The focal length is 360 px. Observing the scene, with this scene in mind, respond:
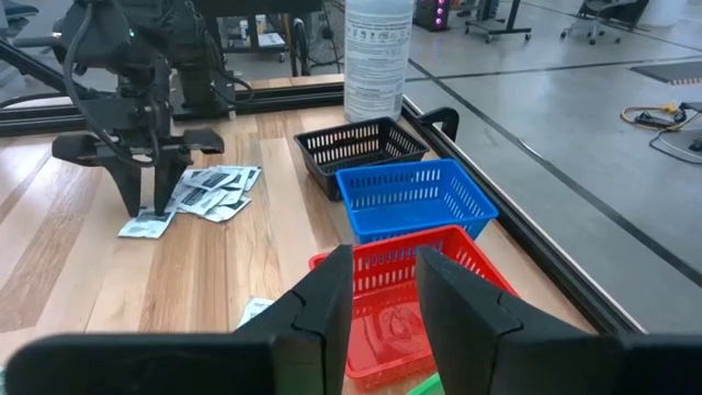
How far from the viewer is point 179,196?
1.510ft

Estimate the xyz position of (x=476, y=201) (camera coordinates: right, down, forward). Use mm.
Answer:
(138, 4, 391)

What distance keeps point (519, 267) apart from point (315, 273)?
0.35m

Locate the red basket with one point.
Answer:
(411, 296)

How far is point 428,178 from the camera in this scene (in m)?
0.45

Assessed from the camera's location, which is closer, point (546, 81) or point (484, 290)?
point (484, 290)

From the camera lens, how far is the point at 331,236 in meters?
0.41

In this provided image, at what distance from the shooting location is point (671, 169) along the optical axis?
2.05 metres

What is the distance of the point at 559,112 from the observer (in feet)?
8.65

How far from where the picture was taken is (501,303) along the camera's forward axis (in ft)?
0.23

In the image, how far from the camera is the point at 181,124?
2.044ft

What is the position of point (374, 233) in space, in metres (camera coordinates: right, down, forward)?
(0.022, 0.033, 0.335)

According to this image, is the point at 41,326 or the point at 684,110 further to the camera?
the point at 684,110

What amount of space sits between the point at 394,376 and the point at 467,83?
3176 mm

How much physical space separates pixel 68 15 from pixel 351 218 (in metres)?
0.35

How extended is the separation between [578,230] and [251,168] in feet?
5.39

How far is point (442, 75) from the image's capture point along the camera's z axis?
3.21 meters

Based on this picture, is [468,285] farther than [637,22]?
No
